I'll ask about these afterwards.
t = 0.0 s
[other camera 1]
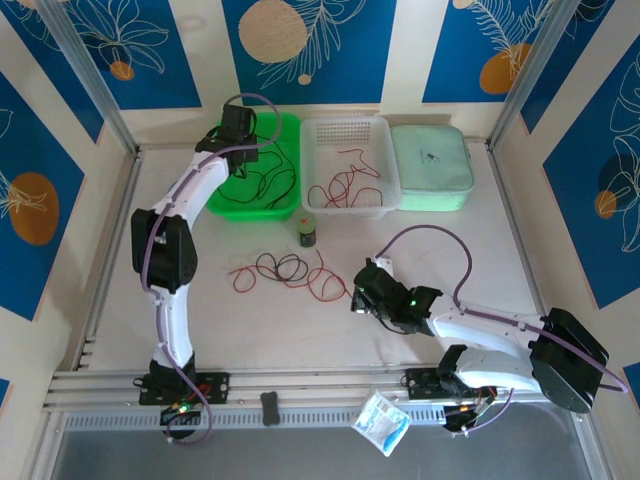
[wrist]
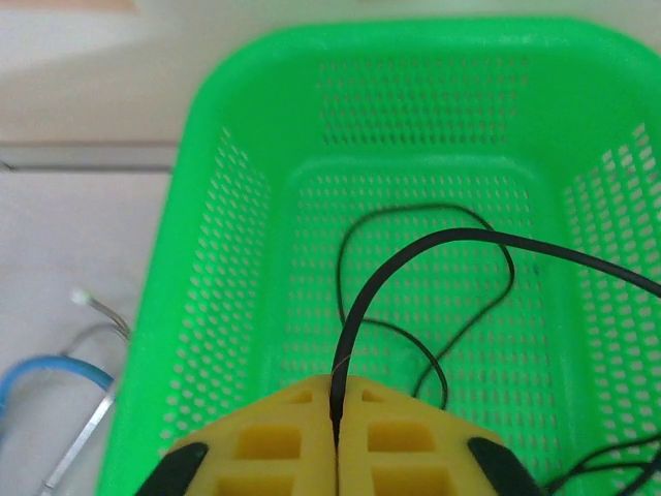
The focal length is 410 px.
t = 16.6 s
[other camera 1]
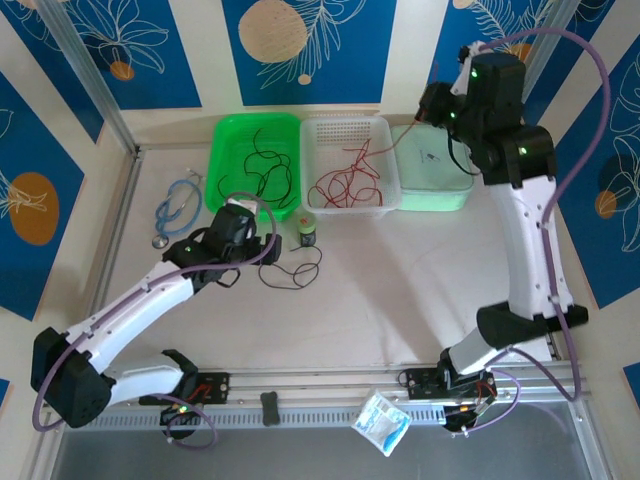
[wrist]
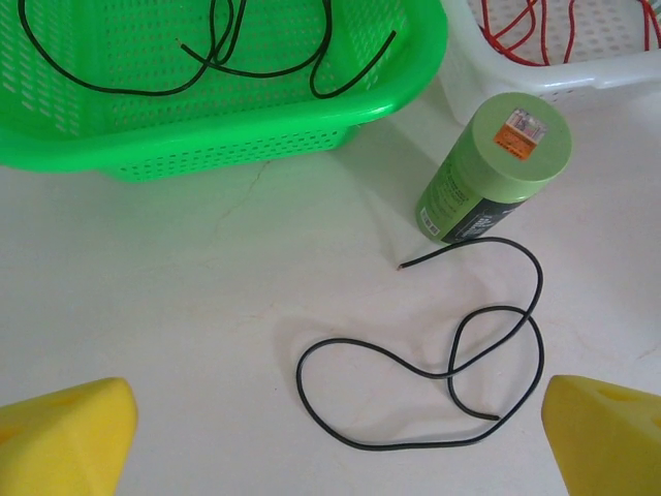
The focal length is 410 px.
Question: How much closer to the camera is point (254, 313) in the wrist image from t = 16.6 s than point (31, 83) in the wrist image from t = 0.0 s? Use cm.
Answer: 4.7cm

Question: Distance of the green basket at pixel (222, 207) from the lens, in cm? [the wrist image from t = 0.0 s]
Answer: 23.4cm

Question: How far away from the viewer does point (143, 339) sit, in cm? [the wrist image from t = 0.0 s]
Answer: 17.9cm

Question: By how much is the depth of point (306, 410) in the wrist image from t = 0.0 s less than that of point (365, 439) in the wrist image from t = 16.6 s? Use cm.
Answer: 17.2cm

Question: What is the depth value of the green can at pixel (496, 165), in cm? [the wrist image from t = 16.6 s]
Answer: 18.6cm

